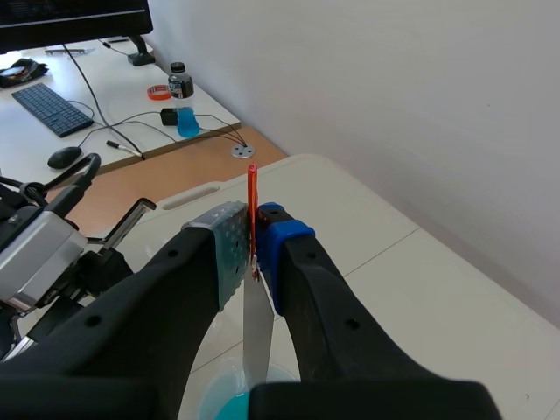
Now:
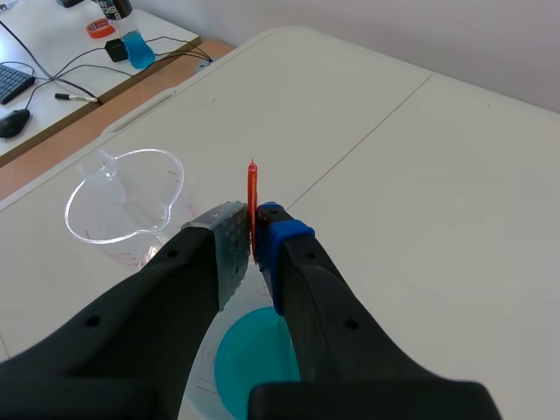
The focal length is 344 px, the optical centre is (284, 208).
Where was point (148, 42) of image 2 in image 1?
[196, 116]
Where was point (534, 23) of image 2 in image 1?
[500, 206]
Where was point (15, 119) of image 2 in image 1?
[68, 154]
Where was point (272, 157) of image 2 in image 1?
hidden
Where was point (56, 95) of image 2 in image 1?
[107, 142]
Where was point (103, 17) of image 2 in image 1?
[164, 85]
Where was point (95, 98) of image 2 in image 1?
[140, 153]
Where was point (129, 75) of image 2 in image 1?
[173, 140]
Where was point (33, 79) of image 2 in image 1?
[92, 122]
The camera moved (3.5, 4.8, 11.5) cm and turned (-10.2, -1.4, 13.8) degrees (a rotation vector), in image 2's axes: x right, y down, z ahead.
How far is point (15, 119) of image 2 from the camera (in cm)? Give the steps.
Match in image 1: (68, 154)
Lens distortion: too large to triangulate
Estimated depth ≈ 84.2 cm
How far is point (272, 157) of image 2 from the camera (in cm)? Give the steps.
Match in image 1: hidden, so can't triangulate
Estimated depth ≈ 38.3 cm
